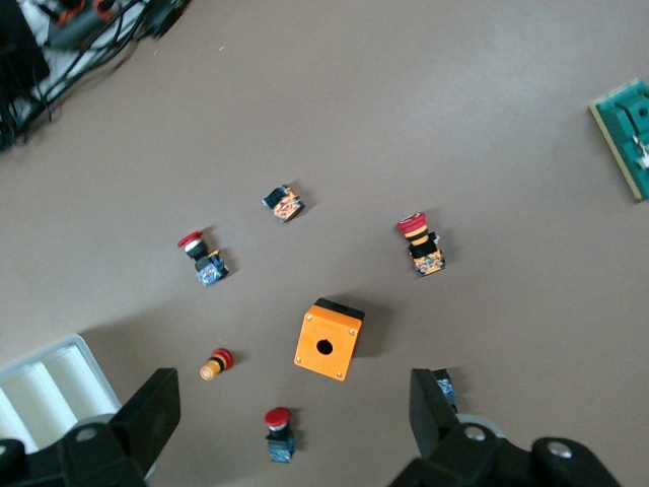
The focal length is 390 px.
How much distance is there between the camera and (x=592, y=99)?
43.3 centimetres

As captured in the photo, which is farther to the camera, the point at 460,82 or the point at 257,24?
the point at 257,24

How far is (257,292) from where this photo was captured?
0.59m

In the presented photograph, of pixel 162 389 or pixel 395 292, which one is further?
pixel 395 292

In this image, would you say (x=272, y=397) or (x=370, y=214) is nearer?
(x=370, y=214)

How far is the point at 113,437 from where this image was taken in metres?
0.10

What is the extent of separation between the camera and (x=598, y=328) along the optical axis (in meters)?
0.48

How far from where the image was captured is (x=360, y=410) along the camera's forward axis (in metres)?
0.59

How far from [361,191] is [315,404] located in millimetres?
332

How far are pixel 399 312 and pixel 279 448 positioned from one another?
0.29 m

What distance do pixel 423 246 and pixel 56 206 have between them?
599 millimetres

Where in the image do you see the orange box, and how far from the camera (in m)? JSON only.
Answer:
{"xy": [330, 340], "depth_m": 0.506}

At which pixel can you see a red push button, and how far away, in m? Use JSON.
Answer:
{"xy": [278, 432], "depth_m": 0.605}

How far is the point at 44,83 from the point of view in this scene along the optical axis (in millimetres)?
607

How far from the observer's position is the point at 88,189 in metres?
0.63

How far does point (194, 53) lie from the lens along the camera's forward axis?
1.761ft

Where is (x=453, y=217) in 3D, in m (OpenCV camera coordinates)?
(0.160, -0.038, 0.496)

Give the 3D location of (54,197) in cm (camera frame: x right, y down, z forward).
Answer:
(-45.5, -8.4, 64.9)

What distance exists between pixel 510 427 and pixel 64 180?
30.53 inches
